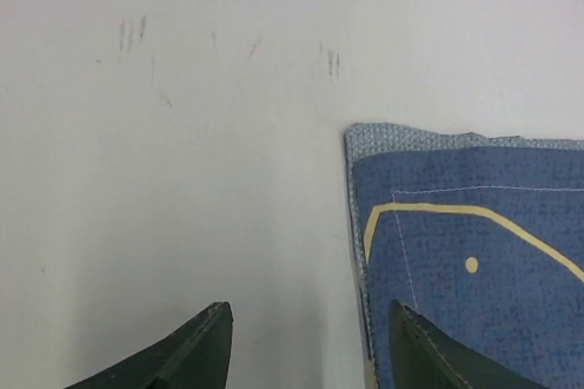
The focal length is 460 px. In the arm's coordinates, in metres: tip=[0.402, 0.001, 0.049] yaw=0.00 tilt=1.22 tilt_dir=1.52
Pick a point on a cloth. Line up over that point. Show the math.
Cloth: pixel (530, 245)
Where the gripper would land: (296, 332)
Error right in the image ≈ 0.104 m
Error up in the image ≈ 0.041 m
Image right, in the arm's axes = (cos(yaw), sin(yaw)) = (cos(0.00), sin(0.00)) = (1.000, 0.000)
Image up, in the arm's axes = (-sin(yaw), cos(yaw)) = (0.000, 1.000)
Move = error right × image right + error up × image up = 0.104 × (1.000, 0.000) + 0.041 × (0.000, 1.000) = (0.104, 0.041) m
Goal = tip + move = (0.402, 0.001) + (0.104, 0.041) = (0.506, 0.042) m
Length of the move = √(0.104² + 0.041²) = 0.112 m
Lined up to begin with (within 0.02 m)? 0.112 ≥ 0.02, so no
